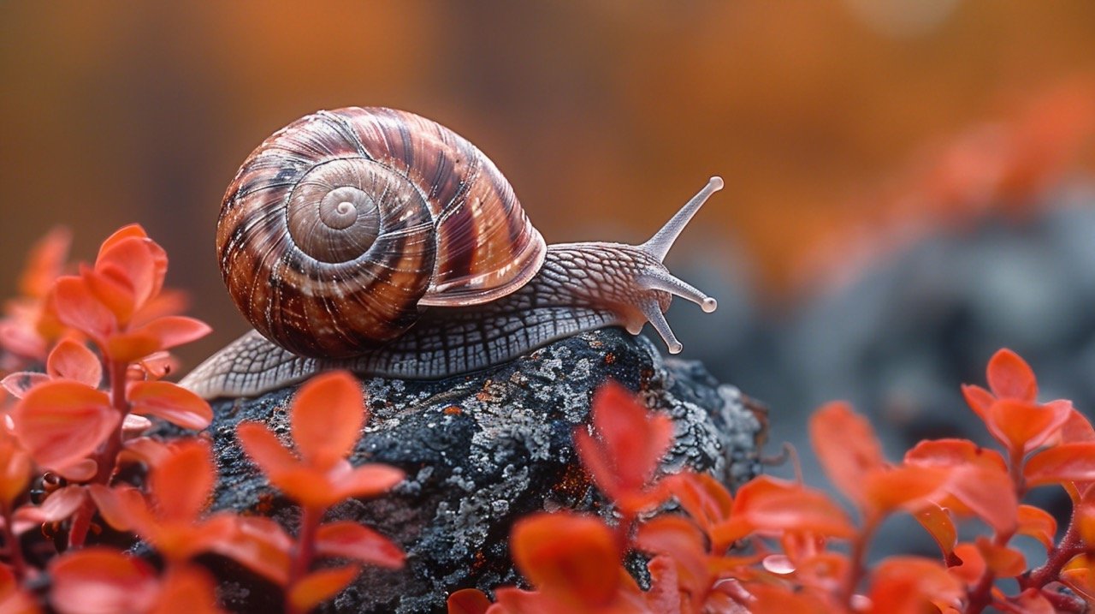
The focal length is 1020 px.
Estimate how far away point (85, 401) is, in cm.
12.1
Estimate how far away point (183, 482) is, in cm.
10.0
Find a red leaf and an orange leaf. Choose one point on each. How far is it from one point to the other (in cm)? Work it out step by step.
Red leaf: at (784, 511), depth ≈ 10.0 cm
Orange leaf: at (567, 556), depth ≈ 9.4 cm
Offset across the image ≈ 2.2 cm
Depth offset = 10.0 − 9.4 = 0.6 cm
Total distance = √(offset across the image² + depth offset²) = √(2.2² + 0.6²) = 2.3 cm
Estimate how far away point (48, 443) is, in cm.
11.6
